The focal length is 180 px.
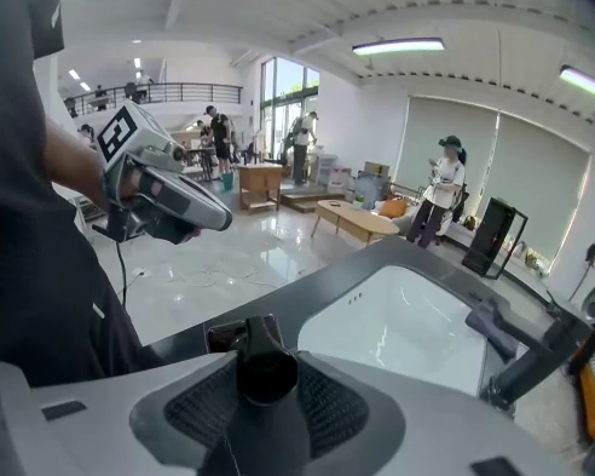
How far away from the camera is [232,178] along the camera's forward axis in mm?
3239

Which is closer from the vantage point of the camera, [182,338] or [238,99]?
[182,338]

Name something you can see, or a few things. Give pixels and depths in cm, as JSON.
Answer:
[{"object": "black counter", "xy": [301, 299], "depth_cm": 31.6}]

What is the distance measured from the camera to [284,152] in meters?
4.061

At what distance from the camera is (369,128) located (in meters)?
3.790

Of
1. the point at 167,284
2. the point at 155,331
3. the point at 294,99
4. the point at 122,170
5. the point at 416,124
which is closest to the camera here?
the point at 122,170

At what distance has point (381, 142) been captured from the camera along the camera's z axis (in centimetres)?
373.5

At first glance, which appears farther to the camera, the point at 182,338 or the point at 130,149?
the point at 182,338

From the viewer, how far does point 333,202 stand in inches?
90.49

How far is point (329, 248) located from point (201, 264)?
57.02 inches

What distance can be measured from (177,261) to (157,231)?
5.428ft

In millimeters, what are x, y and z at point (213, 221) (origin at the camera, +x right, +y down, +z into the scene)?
(-86, -19, 177)

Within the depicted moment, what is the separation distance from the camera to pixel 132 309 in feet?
3.060

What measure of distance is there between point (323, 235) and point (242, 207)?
137.5 cm

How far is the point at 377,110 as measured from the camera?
3547 millimetres

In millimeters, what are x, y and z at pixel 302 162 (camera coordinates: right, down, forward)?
(145, -1698, 4068)

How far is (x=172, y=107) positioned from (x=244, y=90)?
6.898 ft

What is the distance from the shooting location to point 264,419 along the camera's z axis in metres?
0.136
